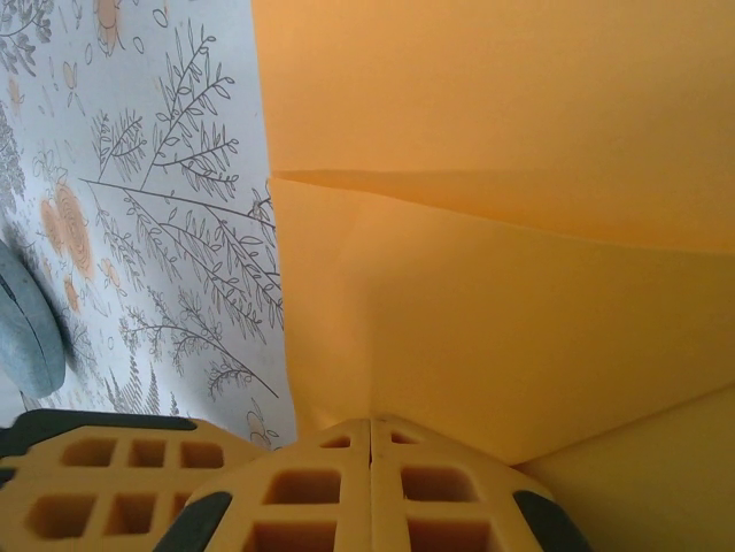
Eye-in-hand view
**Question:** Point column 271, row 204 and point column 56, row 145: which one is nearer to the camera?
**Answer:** point column 271, row 204

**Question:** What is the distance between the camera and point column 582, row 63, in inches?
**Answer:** 2.0 inches

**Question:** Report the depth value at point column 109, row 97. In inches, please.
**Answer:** 5.7 inches

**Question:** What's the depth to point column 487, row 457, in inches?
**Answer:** 2.9 inches

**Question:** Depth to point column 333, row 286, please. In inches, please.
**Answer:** 3.6 inches

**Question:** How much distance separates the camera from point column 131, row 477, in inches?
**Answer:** 3.7 inches

